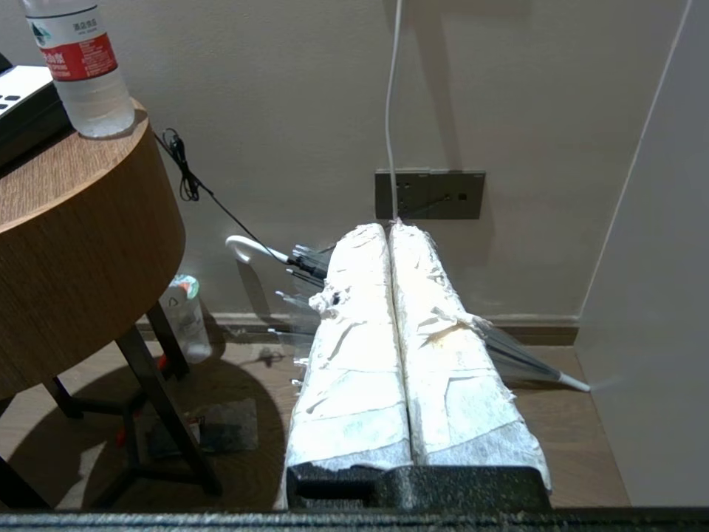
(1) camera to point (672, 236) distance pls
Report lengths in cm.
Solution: 66.0 centimetres
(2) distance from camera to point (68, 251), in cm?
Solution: 41.7 centimetres
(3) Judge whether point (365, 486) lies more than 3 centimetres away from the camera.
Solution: Yes
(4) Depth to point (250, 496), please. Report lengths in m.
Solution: 0.815 metres
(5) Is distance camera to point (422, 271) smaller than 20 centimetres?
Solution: Yes
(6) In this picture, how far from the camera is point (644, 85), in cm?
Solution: 68.8 centimetres
